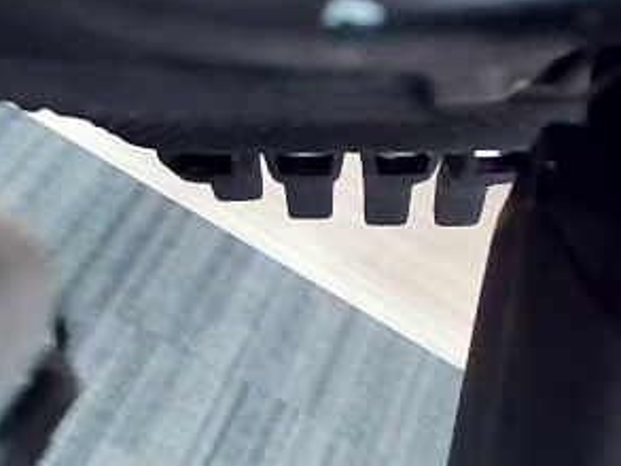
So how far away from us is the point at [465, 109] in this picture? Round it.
approx. 7 centimeters
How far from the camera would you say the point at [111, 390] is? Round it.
approx. 55 centimeters
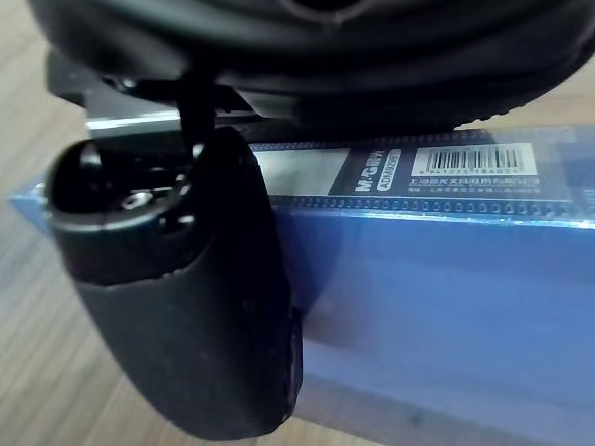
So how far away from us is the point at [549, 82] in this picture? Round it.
approx. 6 centimeters
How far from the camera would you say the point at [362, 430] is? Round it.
approx. 16 centimeters
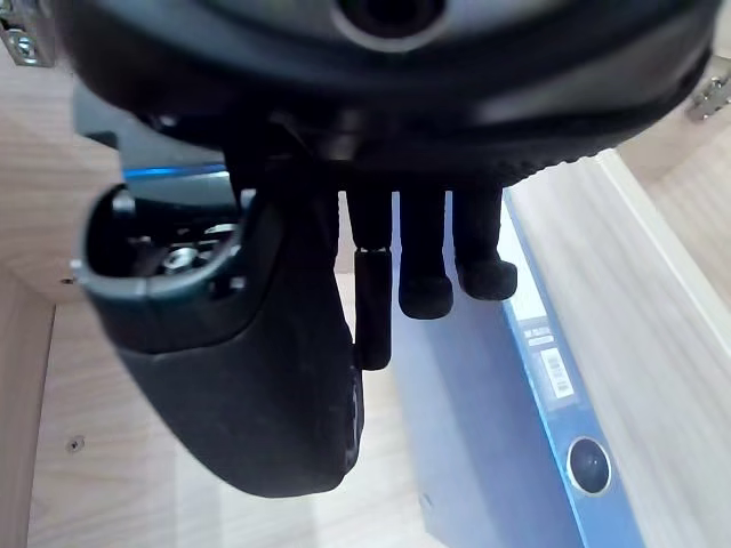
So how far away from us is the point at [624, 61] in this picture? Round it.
approx. 4 centimeters
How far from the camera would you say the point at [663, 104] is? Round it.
approx. 5 centimeters
